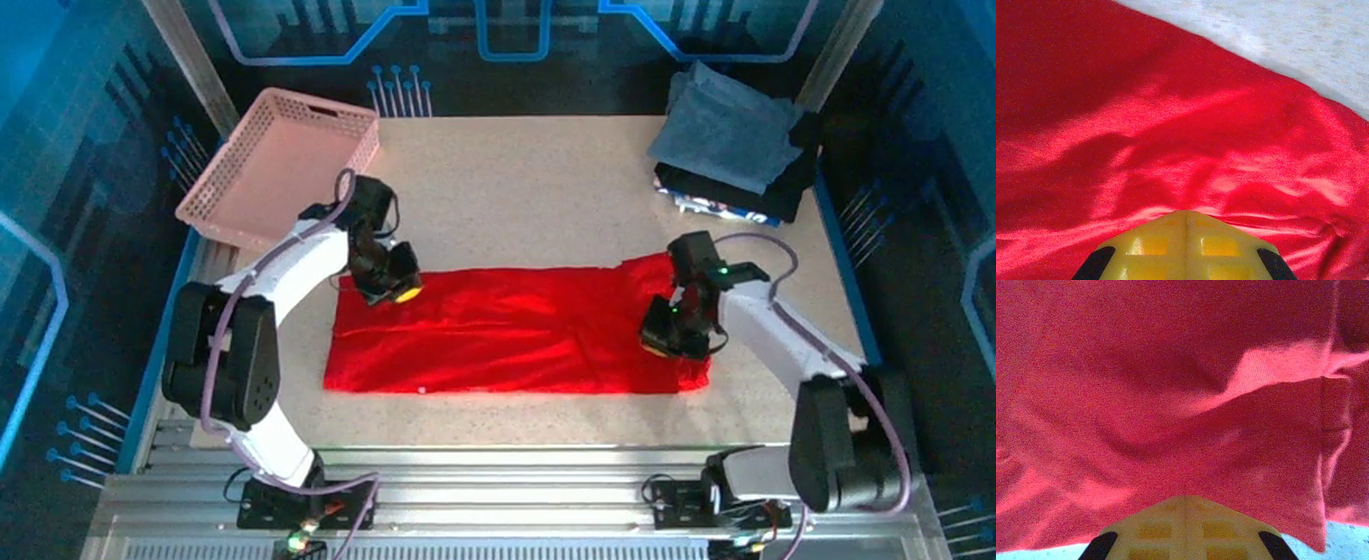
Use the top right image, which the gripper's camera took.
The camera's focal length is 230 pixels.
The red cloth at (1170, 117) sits 5 in from the camera.
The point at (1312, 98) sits 7 in from the camera.
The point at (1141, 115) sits 5 in from the camera.
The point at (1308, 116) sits 7 in from the camera.
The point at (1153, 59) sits 5 in from the camera.
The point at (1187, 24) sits 5 in from the camera.
